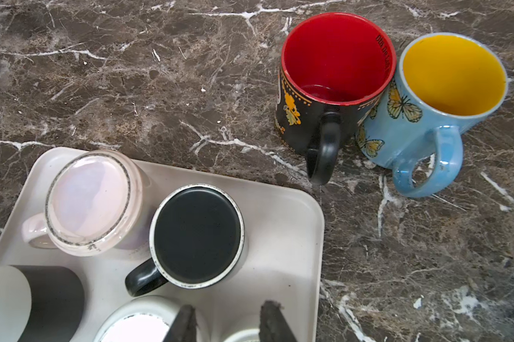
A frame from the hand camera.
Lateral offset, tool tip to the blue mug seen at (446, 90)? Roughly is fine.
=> About 23 cm right, I think.
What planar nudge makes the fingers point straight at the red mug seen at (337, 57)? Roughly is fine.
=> Jog 13 cm right and 6 cm up.
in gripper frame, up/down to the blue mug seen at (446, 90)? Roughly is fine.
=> 4 cm up relative to the gripper axis.
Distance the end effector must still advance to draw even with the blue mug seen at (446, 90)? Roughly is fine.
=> About 21 cm along the axis.
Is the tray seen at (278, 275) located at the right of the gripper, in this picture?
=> Yes
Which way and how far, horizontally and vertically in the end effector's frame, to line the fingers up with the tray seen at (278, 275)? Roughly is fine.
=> Aligning the claw with the tray seen at (278, 275) in the gripper frame takes 6 cm right and 14 cm down.
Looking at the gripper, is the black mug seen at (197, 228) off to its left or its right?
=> Left.
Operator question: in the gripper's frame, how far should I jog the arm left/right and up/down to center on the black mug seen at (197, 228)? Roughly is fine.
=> It's 2 cm left and 5 cm down in the gripper's frame.
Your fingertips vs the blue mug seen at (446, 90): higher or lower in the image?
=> In the image, the fingertips appear lower than the blue mug seen at (446, 90).
